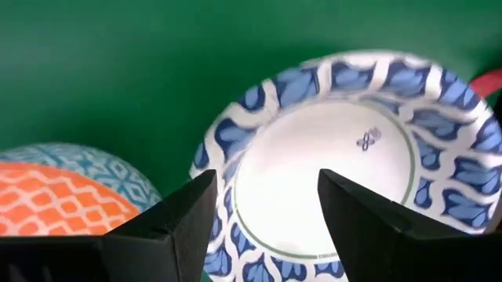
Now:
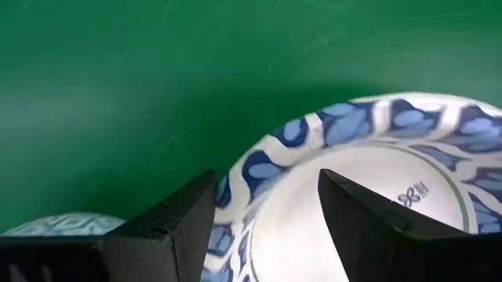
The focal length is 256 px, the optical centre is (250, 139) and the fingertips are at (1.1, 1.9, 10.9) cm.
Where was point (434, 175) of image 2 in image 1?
[383, 120]
